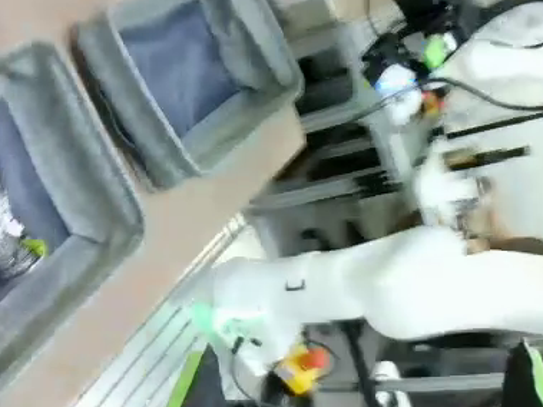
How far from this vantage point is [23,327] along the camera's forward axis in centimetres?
42.9

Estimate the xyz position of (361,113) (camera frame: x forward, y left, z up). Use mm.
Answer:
(1795, -314, 318)

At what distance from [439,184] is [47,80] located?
182.5 centimetres

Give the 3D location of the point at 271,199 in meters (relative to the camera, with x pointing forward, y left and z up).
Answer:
(2.312, 0.001, 0.016)

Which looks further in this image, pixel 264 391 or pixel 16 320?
pixel 264 391

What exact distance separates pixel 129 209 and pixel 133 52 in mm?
221

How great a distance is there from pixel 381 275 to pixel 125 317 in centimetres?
35.3

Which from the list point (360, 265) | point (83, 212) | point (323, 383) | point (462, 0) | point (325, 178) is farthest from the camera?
point (325, 178)

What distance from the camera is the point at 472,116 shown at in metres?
2.267

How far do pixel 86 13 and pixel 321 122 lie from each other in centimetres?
138.6

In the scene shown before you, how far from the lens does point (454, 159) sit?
2.125 meters

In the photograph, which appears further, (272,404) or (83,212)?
(272,404)

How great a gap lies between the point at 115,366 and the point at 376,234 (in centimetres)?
293.7

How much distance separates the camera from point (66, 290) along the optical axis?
47.1cm

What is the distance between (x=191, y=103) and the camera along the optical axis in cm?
68.3

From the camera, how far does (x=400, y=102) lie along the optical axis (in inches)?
71.90

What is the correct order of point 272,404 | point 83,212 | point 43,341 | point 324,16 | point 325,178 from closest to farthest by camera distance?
point 43,341, point 83,212, point 272,404, point 324,16, point 325,178

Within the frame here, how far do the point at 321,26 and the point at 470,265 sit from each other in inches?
49.07

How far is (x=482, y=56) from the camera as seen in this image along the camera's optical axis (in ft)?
5.003

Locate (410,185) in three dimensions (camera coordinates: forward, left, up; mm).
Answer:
(1922, -526, 70)

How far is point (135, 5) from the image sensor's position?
0.558 meters

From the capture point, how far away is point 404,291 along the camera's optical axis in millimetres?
666

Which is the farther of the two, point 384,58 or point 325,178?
point 325,178
